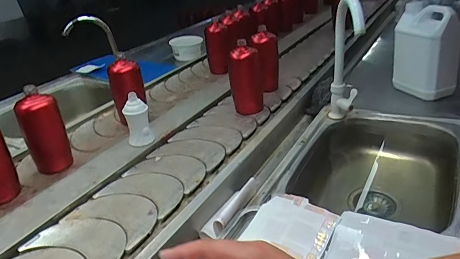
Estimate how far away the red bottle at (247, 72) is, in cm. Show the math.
Opposite edges: (241, 38), (249, 115)
Actual size ≈ 20.9 cm
Size in the image = √((249 − 241)² + (115 − 38)²) = 77 px
Focal length ≈ 360 px
Depth = focal length × actual size / size in the image = 360 × 20.9 / 77 = 97.7 cm
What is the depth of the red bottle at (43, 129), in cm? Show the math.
Opposite edges: (28, 85), (58, 173)
Actual size ≈ 20.4 cm
Size in the image = √((58 − 28)² + (173 − 85)²) = 93 px
Depth = focal length × actual size / size in the image = 360 × 20.4 / 93 = 79.0 cm
